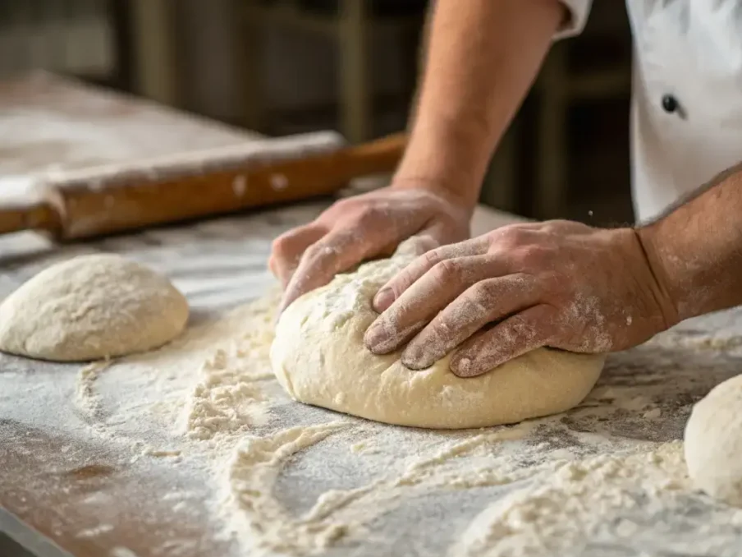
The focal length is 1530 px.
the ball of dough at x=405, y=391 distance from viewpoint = 921 mm
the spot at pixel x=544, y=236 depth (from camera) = 963 mm
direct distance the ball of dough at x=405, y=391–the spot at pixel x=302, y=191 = 490 mm
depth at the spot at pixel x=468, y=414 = 920 mm
